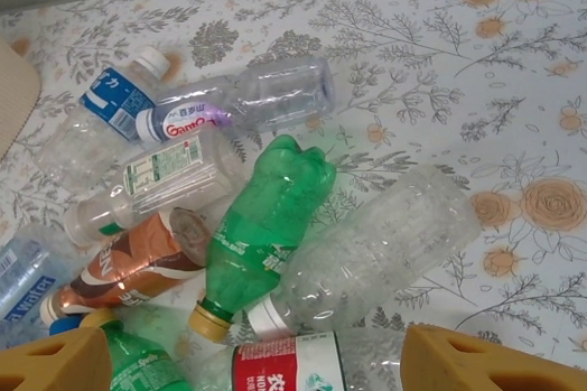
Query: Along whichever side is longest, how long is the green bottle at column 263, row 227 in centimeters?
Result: About 15.5 centimeters, I think.
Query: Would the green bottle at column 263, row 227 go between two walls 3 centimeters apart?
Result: nope
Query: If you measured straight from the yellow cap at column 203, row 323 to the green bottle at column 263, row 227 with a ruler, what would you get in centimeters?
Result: Somewhere around 8.1 centimeters.
